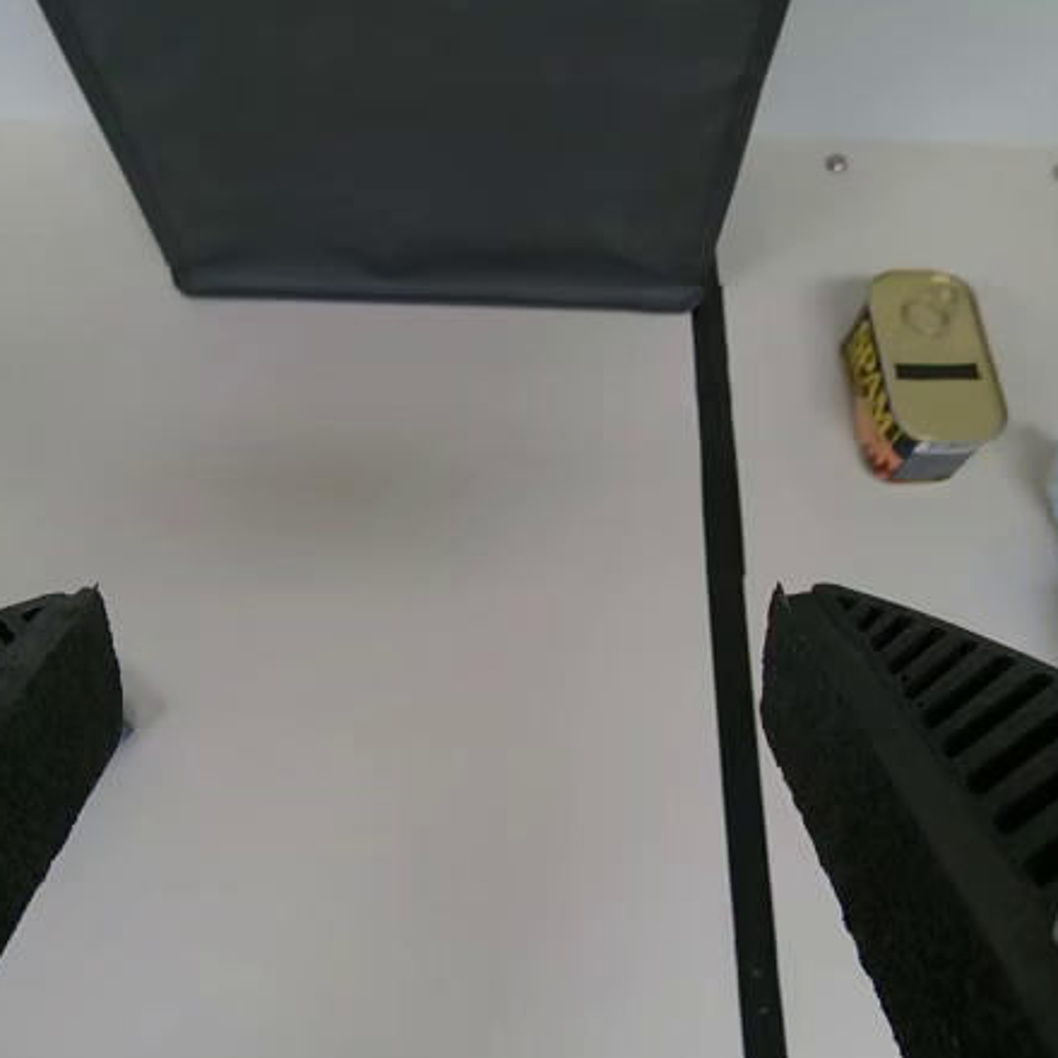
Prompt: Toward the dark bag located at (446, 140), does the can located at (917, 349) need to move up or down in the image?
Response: up

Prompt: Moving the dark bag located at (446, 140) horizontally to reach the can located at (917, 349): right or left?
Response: right

